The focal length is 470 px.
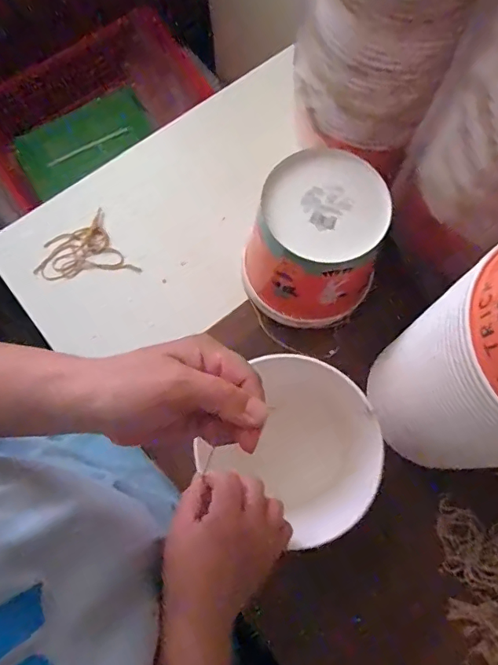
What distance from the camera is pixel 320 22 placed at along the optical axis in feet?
1.484

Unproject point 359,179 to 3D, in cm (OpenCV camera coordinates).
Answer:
(11.3, -15.7, 48.0)

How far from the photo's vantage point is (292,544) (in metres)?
0.395

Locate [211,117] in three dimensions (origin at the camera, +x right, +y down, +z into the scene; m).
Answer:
(-0.055, -0.315, 0.685)

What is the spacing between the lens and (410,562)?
53.2cm

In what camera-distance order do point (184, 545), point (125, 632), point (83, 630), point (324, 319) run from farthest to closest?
point (324, 319)
point (184, 545)
point (125, 632)
point (83, 630)

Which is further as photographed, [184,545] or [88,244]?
[88,244]

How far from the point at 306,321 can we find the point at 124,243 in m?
0.264

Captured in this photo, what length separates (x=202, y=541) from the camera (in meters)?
0.345

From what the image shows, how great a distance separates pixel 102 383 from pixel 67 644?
0.443 ft

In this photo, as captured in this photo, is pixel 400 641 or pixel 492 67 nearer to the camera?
pixel 492 67

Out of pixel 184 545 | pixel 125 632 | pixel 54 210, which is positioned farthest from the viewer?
pixel 54 210

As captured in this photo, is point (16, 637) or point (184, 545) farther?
point (184, 545)

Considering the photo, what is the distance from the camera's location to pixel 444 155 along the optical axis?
447 millimetres

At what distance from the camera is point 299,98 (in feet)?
1.676

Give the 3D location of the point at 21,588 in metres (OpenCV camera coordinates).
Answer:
(-0.113, 0.127, 0.233)

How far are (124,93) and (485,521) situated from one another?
0.953 meters

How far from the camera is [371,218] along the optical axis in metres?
0.471

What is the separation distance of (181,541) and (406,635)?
322mm

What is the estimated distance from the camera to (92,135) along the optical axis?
0.966 metres

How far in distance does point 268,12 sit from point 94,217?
101.2 cm

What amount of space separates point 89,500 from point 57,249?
1.281 ft

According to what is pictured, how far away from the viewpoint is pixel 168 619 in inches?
12.55
